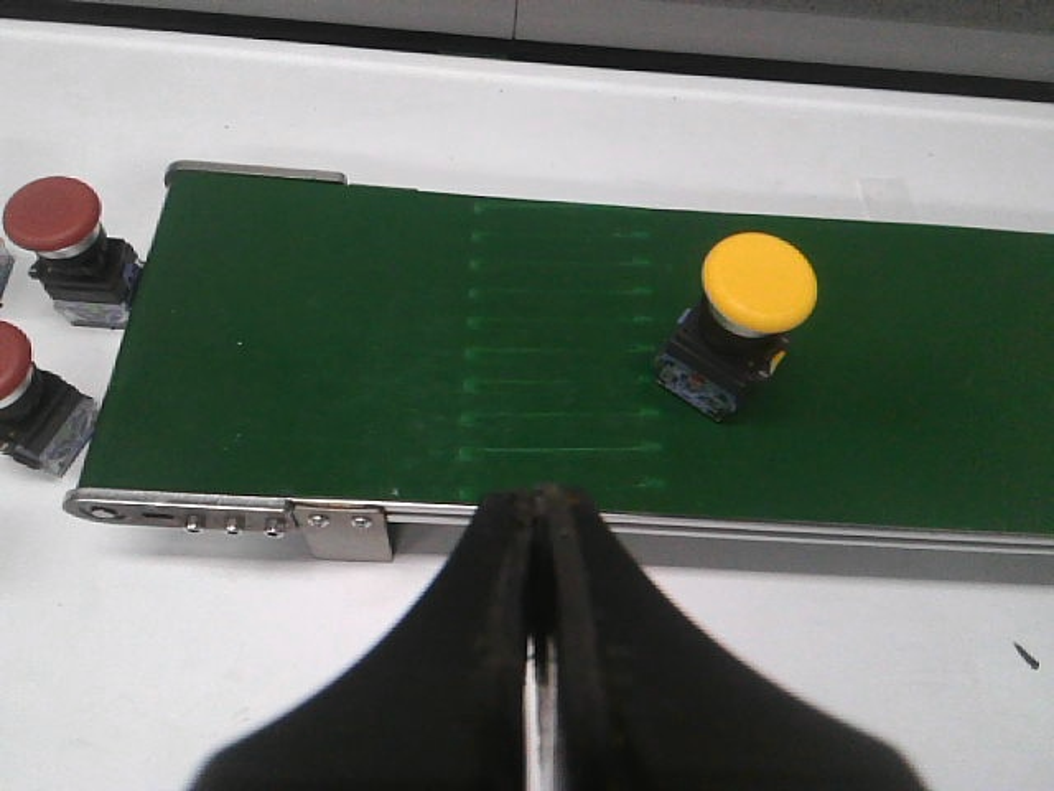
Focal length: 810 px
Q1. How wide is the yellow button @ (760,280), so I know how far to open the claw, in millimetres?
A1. 37 millimetres

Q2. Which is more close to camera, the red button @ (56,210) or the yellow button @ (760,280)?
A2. the yellow button

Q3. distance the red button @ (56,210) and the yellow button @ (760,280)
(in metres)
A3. 0.284 metres

